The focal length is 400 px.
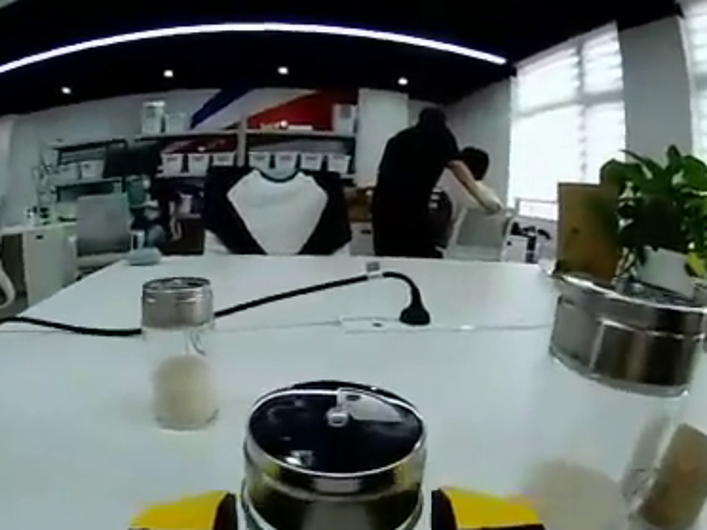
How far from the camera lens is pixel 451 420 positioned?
248 millimetres

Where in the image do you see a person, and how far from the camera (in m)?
(415, 187), 2.238 m

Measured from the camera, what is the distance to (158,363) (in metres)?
0.21

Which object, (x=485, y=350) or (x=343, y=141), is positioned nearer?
(x=485, y=350)

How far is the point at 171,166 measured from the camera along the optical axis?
14.948 feet

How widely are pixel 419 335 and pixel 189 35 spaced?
476.3 centimetres

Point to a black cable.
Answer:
(270, 299)

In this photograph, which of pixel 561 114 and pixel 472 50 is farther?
pixel 472 50

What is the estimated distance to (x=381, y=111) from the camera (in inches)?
196.76

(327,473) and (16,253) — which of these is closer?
(327,473)

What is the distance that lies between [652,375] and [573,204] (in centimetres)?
92.0

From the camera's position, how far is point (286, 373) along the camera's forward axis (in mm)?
309

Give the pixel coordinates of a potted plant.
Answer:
(673,213)

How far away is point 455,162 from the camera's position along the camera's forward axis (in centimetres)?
222.9

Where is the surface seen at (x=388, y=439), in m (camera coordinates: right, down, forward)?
(0.008, 0.038, 0.080)

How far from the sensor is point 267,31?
3.98m

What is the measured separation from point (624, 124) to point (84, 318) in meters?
3.32

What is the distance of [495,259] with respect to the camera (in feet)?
8.25

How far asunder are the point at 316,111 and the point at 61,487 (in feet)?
17.53

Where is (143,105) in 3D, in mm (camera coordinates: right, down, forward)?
(-2651, -2154, 4372)
